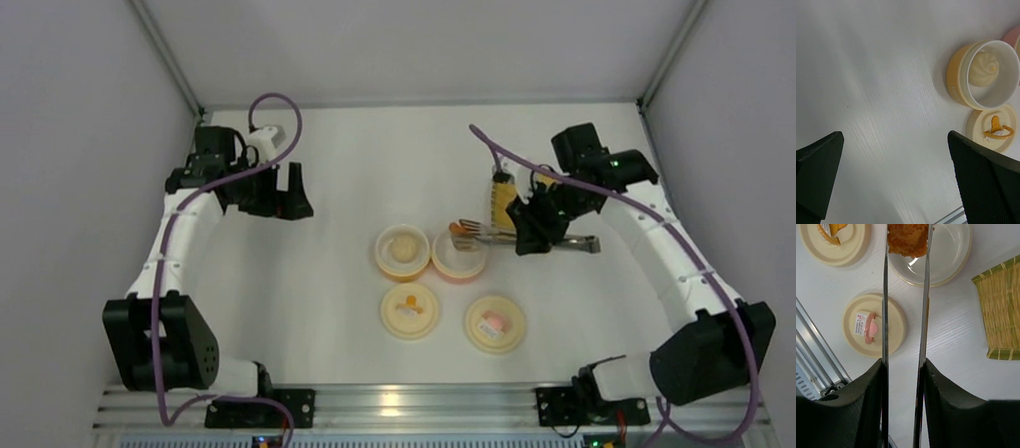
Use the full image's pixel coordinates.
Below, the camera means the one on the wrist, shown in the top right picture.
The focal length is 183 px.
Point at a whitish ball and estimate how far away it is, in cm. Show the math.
Position in the image: (983, 73)
Endpoints: (980, 87), (988, 52)
Size in pixels = √((988 − 980)² + (87 − 52)²) = 36 px
Real size ≈ 5.7 cm
Distance from the camera = focal length × real size ÷ size in pixels = 183 × 5.7 ÷ 36 = 29.0 cm
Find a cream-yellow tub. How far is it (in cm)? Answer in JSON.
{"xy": [959, 77], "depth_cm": 28.7}
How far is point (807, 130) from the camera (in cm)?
26.9
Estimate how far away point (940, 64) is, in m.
0.32
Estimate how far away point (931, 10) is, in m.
0.29
